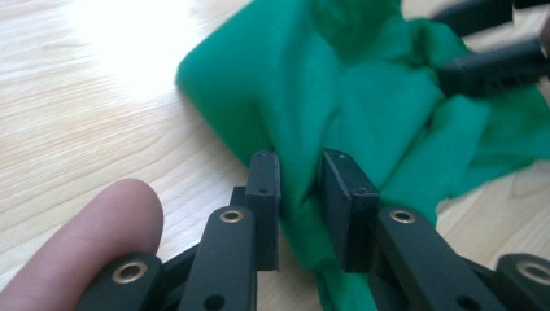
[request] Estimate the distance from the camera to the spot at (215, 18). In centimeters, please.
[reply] About 20.2cm
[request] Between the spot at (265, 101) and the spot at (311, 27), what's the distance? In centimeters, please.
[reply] About 8.0cm
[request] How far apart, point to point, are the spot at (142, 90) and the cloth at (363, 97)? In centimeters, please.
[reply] About 12.6cm
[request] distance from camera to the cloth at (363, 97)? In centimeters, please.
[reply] About 15.9cm
